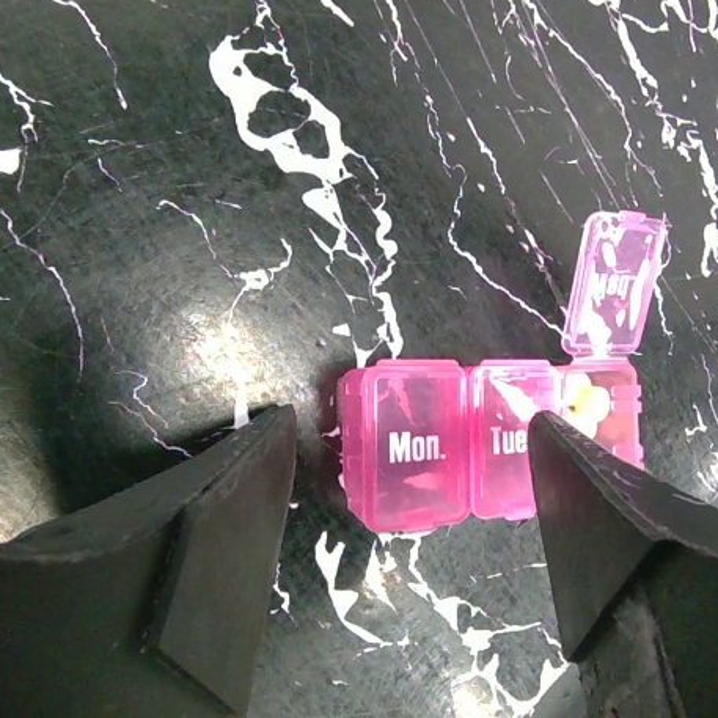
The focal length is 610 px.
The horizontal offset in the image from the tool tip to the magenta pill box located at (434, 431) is 0.6 cm to the right.
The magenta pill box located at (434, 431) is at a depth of 14.5 cm.
